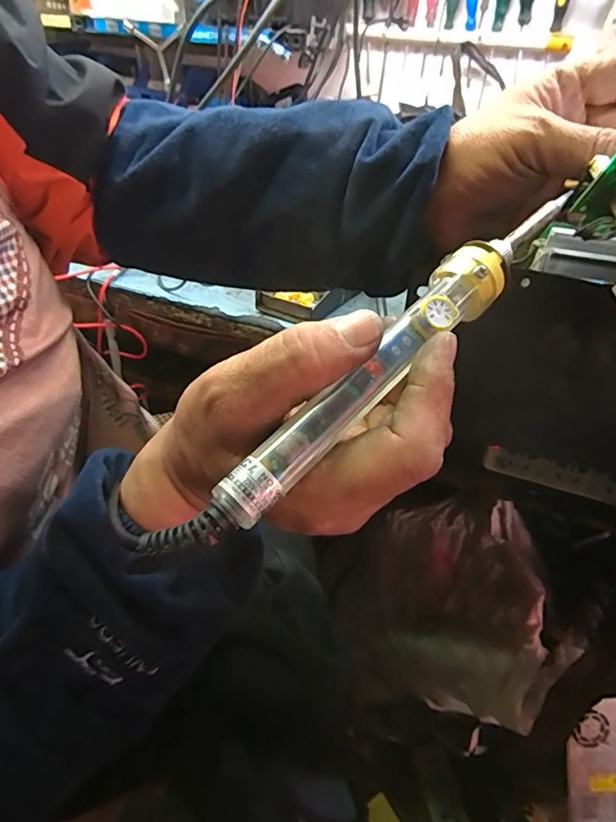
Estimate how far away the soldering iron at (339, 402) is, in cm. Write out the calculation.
Opposite edges: (110, 523), (568, 200)
Real size across the line of sight ≈ 21.2 cm
Size in pixels = √((568 − 110)² + (523 − 200)²) = 560 px
Focal length ≈ 490 px
Depth = focal length × real size / size in pixels = 490 × 21.2 / 560 = 18.6 cm
